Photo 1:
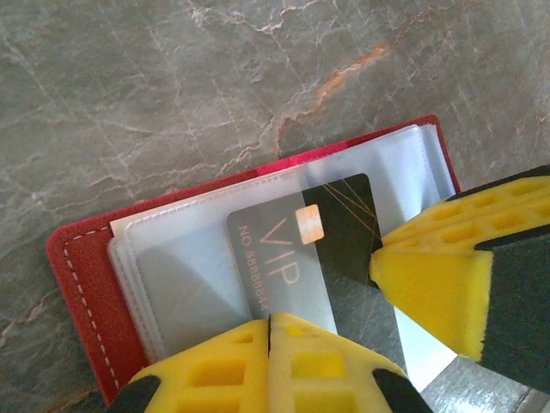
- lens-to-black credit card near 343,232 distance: 11.3 centimetres
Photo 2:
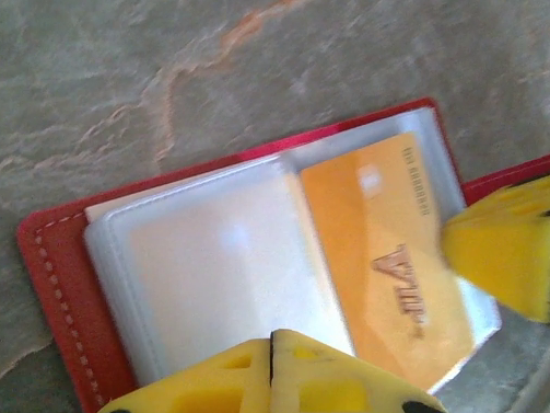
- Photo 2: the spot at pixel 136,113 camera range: 10.8 centimetres
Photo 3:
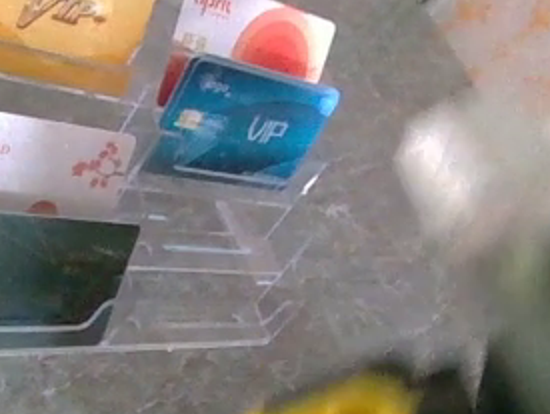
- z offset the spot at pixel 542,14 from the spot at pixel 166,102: 54.8 centimetres
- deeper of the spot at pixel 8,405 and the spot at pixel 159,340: the spot at pixel 159,340
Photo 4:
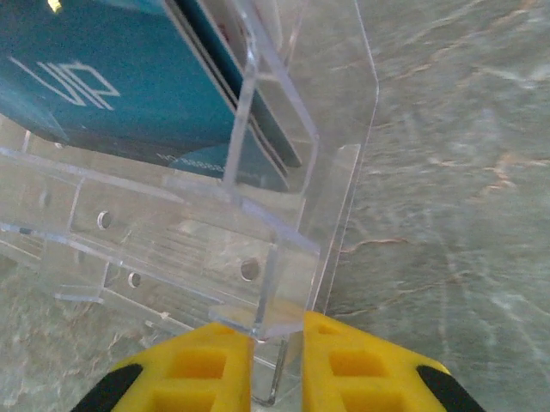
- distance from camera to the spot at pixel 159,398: 5.9 centimetres
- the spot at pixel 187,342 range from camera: 7.3 centimetres
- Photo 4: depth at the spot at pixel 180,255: 13.6 centimetres
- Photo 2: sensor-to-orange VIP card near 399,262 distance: 14.4 centimetres
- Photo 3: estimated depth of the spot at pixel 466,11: 92.1 centimetres
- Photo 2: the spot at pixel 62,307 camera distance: 9.2 centimetres
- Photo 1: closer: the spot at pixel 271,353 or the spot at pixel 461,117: the spot at pixel 271,353
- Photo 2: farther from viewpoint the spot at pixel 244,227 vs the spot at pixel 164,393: the spot at pixel 244,227
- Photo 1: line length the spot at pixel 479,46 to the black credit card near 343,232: 16.7 centimetres
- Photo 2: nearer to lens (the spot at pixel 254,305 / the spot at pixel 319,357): the spot at pixel 319,357
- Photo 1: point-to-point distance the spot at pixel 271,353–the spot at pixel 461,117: 16.9 centimetres
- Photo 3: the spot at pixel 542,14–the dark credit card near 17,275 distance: 73.2 centimetres
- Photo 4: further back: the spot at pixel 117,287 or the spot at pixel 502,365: the spot at pixel 117,287
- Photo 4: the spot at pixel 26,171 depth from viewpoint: 17.8 centimetres
